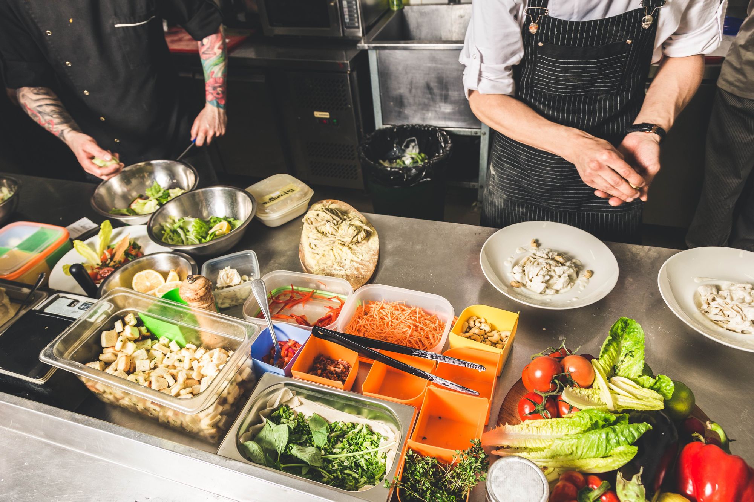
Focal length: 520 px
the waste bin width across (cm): 32.5
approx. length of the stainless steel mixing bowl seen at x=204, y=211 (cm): 25.0
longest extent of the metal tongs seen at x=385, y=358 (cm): 27.7
